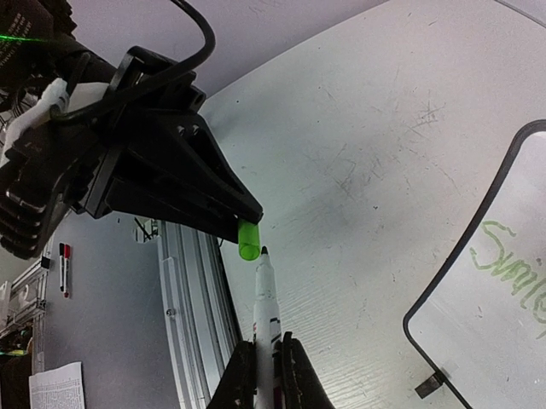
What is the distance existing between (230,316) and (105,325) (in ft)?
0.846

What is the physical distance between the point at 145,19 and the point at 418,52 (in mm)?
510

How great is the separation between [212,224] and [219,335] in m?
0.223

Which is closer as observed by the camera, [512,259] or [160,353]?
[512,259]

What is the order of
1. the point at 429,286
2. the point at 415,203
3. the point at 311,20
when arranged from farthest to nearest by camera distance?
1. the point at 311,20
2. the point at 415,203
3. the point at 429,286

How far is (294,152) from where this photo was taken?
41.8cm

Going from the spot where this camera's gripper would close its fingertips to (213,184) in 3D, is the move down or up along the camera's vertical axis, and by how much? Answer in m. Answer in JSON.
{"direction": "up", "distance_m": 0.063}

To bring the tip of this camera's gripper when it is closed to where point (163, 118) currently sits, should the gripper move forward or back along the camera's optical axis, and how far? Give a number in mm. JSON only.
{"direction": "forward", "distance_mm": 38}

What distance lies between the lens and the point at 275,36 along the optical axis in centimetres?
56.2

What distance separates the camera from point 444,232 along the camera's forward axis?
27.1 cm

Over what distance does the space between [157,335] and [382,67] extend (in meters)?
0.539

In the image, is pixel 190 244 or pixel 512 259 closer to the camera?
pixel 512 259

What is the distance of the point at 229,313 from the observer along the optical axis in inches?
13.46

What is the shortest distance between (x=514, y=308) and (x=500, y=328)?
2.1cm

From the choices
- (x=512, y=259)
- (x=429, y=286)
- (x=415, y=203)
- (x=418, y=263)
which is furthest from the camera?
(x=415, y=203)

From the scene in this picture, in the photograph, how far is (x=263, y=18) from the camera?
1.713 feet

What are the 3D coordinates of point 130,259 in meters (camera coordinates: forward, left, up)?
(0.467, 0.235, -0.089)

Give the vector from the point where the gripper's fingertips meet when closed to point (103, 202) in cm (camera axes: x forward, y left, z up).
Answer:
(4.8, 9.0, 5.4)

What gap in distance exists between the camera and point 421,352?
0.714 ft

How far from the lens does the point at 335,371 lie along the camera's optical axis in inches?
10.18

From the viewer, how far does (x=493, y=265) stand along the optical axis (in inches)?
5.38

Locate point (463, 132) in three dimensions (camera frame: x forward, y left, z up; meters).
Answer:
(0.307, -0.250, 0.096)

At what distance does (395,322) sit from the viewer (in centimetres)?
25.6

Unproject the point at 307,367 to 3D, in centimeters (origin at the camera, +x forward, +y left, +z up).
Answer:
(7.4, -1.2, -4.5)

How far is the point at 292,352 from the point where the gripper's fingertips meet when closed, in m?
0.015

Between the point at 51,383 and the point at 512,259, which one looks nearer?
the point at 512,259

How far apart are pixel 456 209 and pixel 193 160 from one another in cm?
27.9
